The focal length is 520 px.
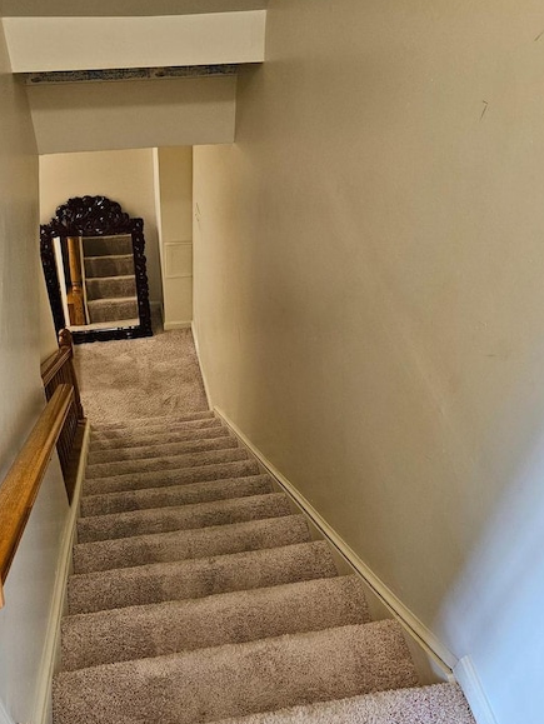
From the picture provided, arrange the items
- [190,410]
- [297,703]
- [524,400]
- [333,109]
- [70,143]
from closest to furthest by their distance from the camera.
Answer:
[524,400], [297,703], [333,109], [70,143], [190,410]

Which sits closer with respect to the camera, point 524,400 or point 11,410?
point 524,400

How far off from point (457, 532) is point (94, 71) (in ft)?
8.37

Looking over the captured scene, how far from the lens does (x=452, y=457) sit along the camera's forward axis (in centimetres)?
106

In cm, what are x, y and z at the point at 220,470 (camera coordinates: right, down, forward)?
(-30, 63, 293)

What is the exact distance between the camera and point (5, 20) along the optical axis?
2002mm

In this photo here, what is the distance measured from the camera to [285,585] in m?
1.57

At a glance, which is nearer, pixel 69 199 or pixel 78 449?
pixel 78 449

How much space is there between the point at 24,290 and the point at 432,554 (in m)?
1.48

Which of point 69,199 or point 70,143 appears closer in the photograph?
point 70,143

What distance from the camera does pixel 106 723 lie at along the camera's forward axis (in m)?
1.10

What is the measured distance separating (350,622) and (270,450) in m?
1.24

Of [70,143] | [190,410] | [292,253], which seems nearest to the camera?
[292,253]

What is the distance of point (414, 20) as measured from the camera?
1.05 m

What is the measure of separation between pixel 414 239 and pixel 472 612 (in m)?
0.78

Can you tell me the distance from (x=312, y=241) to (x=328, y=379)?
1.49 feet

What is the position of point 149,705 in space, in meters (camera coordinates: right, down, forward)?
(-0.28, 0.79, 1.12)

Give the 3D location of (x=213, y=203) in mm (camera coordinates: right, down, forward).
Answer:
(-445, -1162, 3906)

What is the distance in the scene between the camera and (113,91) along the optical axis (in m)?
2.79

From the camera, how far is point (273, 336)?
2436mm

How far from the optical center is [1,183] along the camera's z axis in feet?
5.03

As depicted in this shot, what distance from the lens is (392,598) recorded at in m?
1.40

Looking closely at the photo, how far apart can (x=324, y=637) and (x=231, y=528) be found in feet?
2.45
